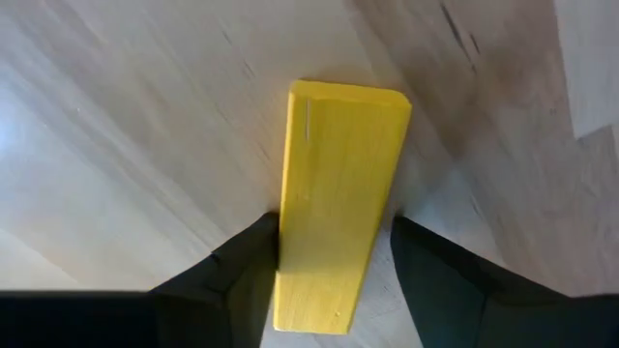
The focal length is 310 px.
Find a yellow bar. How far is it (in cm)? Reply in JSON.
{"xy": [338, 207], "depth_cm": 8.6}
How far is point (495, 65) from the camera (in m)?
0.08
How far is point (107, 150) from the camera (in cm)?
9.1
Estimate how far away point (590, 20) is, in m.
0.07
